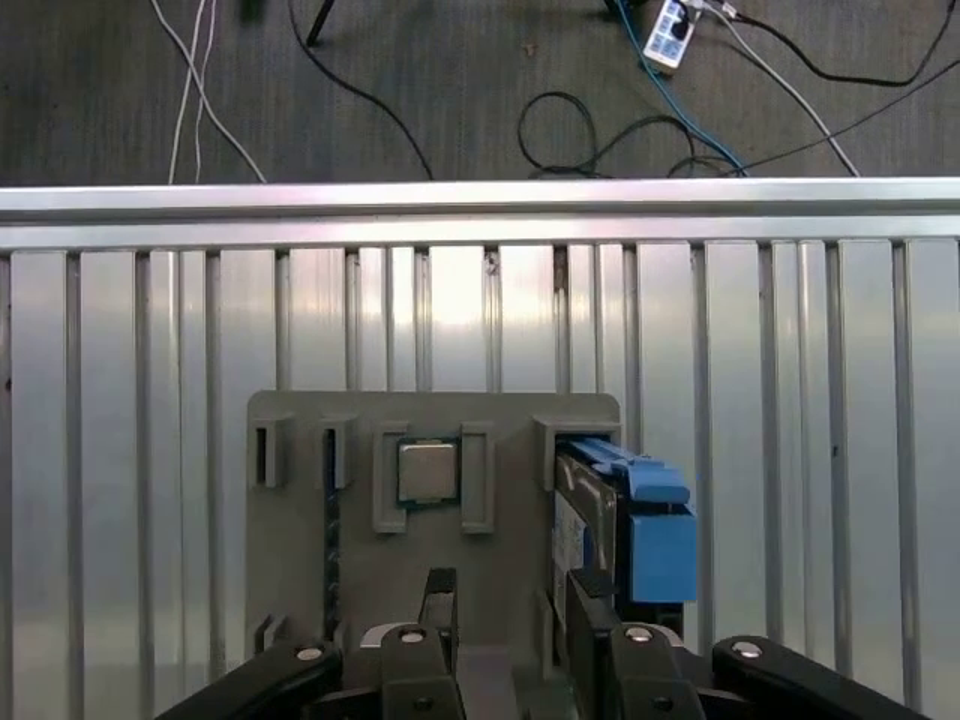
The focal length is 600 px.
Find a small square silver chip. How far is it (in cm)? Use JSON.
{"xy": [428, 470], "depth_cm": 32.1}
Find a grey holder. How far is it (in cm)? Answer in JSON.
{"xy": [291, 578], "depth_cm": 32.8}
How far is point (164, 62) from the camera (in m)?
1.191
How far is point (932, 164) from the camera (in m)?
1.220
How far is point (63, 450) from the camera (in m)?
0.336
